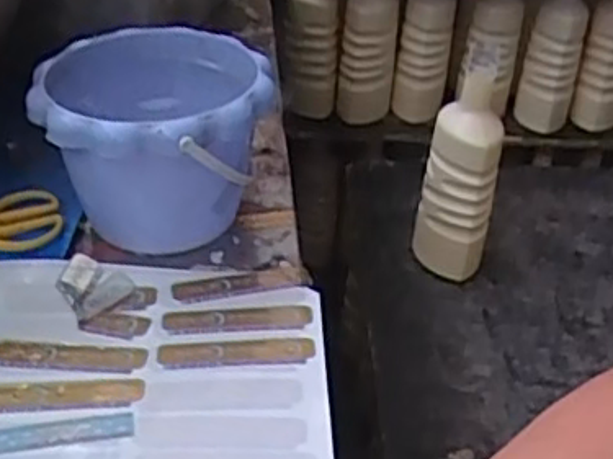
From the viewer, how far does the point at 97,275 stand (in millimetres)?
584

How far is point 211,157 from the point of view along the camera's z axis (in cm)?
54.1

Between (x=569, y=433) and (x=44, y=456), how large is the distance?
0.271 m

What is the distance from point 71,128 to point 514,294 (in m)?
0.615

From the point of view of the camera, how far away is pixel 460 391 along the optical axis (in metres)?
0.873

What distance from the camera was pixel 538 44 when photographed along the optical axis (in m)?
1.321

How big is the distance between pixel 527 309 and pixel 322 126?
45.3 centimetres

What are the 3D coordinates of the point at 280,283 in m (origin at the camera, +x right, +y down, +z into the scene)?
(-0.017, 0.035, 0.594)

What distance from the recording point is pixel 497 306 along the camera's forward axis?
997 millimetres

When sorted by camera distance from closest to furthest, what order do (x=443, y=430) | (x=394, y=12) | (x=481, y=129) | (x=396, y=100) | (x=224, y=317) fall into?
(x=224, y=317), (x=443, y=430), (x=481, y=129), (x=394, y=12), (x=396, y=100)

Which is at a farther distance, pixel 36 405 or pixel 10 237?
pixel 10 237

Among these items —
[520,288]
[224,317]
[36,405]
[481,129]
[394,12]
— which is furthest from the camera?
[394,12]

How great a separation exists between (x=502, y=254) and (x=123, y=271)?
61.0 cm

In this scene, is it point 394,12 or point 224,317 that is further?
point 394,12

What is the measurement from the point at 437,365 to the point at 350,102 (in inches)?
21.33

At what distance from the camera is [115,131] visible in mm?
531

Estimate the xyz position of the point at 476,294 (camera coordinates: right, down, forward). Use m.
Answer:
(0.187, 0.072, 1.011)

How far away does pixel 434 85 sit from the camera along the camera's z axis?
1354 mm

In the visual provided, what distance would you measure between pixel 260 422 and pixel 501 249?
2.168 ft

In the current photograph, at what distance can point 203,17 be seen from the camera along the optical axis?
2.997 feet

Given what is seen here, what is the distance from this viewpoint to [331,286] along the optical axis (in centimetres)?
145.0

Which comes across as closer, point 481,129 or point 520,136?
point 481,129

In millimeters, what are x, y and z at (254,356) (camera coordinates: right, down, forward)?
(-31, 75, 534)
